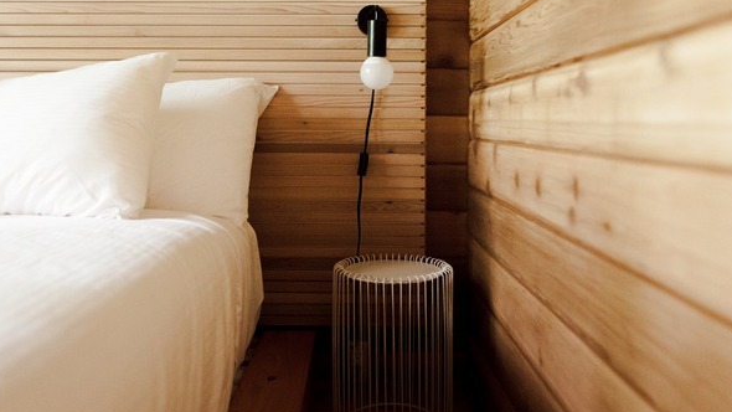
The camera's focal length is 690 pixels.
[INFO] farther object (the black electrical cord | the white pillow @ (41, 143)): The black electrical cord
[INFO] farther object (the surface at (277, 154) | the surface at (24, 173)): The surface at (277, 154)
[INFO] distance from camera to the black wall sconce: 1.63 metres
